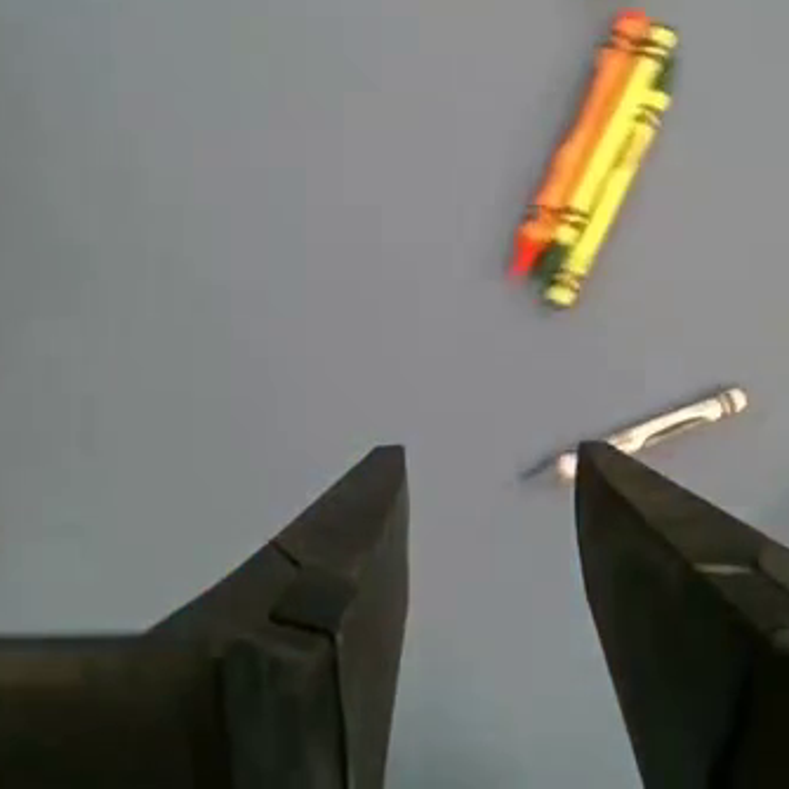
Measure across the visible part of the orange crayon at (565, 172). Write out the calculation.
Real span ≈ 9.4 cm
Opposite edges: (519, 276), (638, 9)
Span in pixels = √((638 - 519)² + (276 - 9)²) = 292 px
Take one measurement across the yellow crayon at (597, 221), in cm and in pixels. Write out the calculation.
Real span ≈ 7.8 cm
Opposite edges: (556, 305), (662, 92)
Span in pixels = √((662 - 556)² + (305 - 92)²) = 238 px
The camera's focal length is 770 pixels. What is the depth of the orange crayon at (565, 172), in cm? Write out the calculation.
Distance from the camera = focal length × real span / span in pixels = 770 × 9.4 / 292 = 24.8 cm
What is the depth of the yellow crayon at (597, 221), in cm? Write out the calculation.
Distance from the camera = focal length × real span / span in pixels = 770 × 7.8 / 238 = 25.2 cm
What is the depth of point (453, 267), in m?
0.25
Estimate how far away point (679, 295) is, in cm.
28.0
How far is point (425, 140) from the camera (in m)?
0.24
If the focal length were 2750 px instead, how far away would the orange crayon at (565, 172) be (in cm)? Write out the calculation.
Distance from the camera = focal length × real span / span in pixels = 2750 × 9.4 / 292 = 88.5 cm
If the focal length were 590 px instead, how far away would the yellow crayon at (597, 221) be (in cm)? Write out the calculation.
Distance from the camera = focal length × real span / span in pixels = 590 × 7.8 / 238 = 19.3 cm
